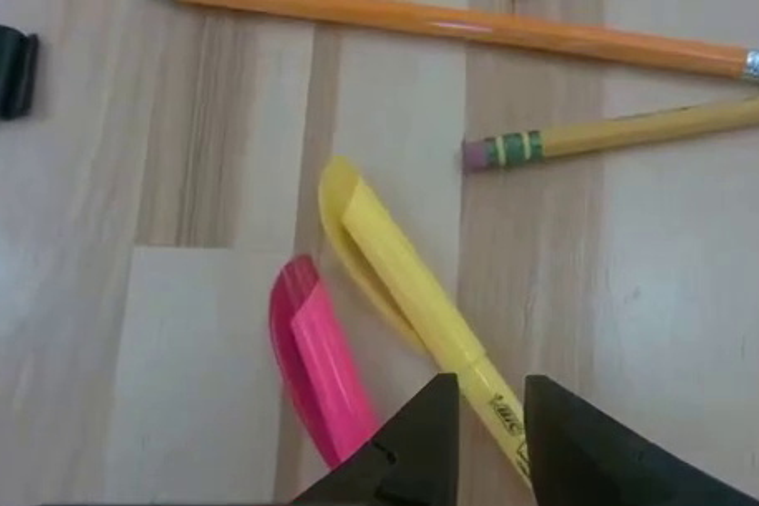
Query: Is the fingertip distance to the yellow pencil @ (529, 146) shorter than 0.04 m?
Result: No
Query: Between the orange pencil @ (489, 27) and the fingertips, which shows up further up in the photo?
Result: The orange pencil @ (489, 27)
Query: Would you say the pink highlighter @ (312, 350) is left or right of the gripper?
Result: Left
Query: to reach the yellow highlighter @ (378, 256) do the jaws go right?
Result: No
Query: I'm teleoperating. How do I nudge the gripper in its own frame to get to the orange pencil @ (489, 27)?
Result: Right: 0.1 in / up: 2.9 in / forward: 2.8 in
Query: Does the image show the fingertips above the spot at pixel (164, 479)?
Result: Yes
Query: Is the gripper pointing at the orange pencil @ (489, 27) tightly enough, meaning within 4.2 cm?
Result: No
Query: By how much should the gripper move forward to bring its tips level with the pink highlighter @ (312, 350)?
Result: About 0.9 in
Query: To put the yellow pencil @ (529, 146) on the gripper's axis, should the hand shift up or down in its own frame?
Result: Up
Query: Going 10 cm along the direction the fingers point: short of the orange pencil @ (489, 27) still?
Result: No
